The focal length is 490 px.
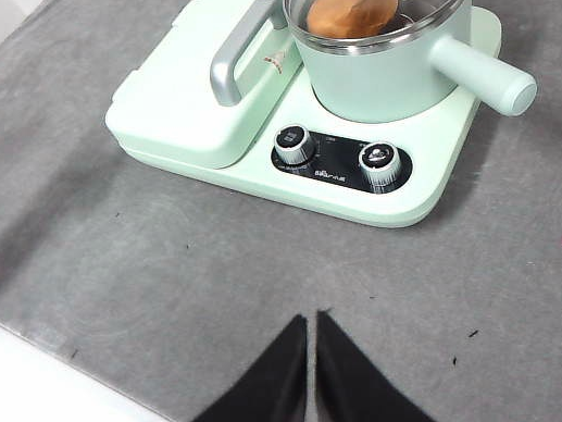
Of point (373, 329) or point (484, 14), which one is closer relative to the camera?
point (373, 329)

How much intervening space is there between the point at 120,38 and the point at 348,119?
478 mm

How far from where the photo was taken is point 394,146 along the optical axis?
0.398 meters

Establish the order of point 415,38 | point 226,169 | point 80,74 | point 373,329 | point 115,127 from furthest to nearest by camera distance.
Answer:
1. point 80,74
2. point 115,127
3. point 226,169
4. point 373,329
5. point 415,38

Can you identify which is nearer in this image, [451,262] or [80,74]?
[451,262]

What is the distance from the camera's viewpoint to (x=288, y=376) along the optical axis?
8.9cm

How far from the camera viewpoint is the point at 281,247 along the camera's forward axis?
0.468 m

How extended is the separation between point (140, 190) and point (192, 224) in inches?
3.71

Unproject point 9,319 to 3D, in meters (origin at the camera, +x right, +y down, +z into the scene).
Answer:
(-0.281, 0.112, 0.528)

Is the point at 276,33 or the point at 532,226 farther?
the point at 276,33

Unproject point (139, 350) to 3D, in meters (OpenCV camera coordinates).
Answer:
(-0.128, 0.127, 0.456)

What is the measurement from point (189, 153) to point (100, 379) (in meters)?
0.220

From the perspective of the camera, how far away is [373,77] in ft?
1.299

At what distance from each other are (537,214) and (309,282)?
0.666ft

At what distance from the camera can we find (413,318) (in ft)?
1.278

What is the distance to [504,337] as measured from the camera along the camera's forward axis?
0.359m

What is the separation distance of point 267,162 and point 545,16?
1.140 ft

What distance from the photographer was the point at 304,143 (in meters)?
0.431

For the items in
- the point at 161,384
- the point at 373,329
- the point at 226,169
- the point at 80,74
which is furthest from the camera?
the point at 80,74

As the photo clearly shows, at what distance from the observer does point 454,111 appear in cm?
42.1

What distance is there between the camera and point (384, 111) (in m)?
0.427

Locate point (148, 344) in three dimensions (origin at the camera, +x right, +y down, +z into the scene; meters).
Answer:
(-0.121, 0.122, 0.457)

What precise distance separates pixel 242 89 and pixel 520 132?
0.865ft
